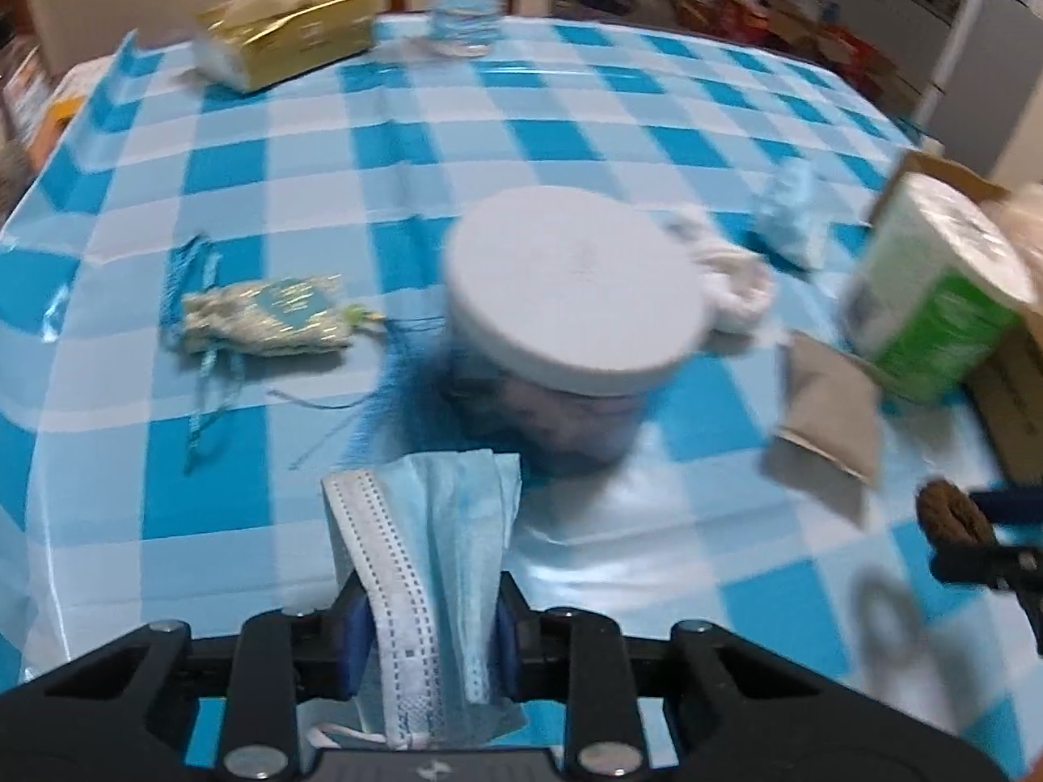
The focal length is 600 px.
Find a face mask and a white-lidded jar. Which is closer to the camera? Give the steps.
Face mask: at (424, 524), depth: about 13.9 cm
White-lidded jar: at (576, 305), depth: about 19.6 cm
Comparison: 13.9 < 19.6
Closer: face mask
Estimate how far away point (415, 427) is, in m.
0.250
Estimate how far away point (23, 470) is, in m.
0.218
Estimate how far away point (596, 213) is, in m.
0.223
